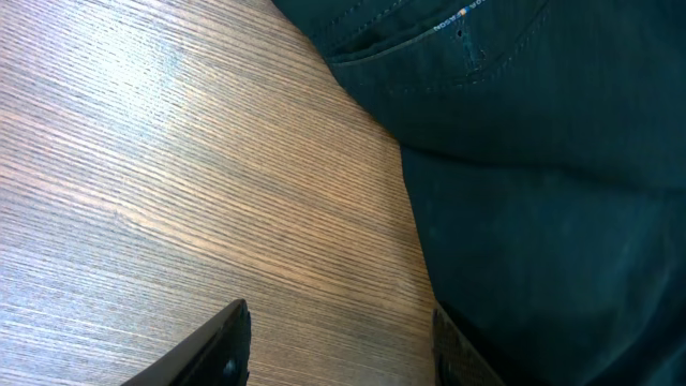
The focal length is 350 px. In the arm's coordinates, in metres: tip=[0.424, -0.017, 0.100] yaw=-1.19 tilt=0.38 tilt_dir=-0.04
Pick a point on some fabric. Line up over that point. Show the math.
Fabric: at (522, 91)
Spot straight below the gripper: (311, 231)
Error right in the picture ≈ 0.081 m
Error up in the picture ≈ 0.071 m
Picture right, in the arm's axes = (cos(yaw), sin(yaw)) = (cos(-1.19), sin(-1.19)) = (0.372, -0.928)
Picture up, in the arm's axes = (-sin(yaw), cos(yaw)) = (0.928, 0.372)
Move = error right × picture right + error up × picture up = 0.081 × (0.372, -0.928) + 0.071 × (0.928, 0.372) = (0.096, -0.049) m
New position = tip + move = (0.424, -0.017) + (0.096, -0.049) = (0.520, -0.066) m
Length of the move = √(0.096² + (-0.049)²) = 0.108 m
Already lined up (within 0.02 m)? 0.108 ≥ 0.02, so no
